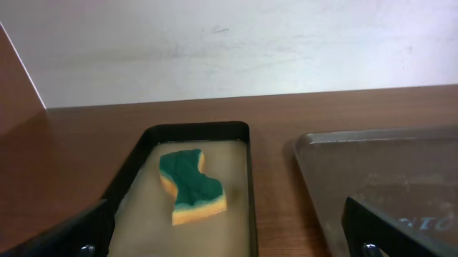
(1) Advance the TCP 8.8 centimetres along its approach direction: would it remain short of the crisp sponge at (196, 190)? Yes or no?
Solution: Yes.
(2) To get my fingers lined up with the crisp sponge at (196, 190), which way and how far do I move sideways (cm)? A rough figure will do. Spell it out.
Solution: Left by four centimetres.
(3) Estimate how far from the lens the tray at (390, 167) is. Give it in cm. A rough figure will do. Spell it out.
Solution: Thirty-four centimetres.
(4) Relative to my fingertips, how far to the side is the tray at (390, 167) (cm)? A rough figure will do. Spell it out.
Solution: Right by twenty-four centimetres.
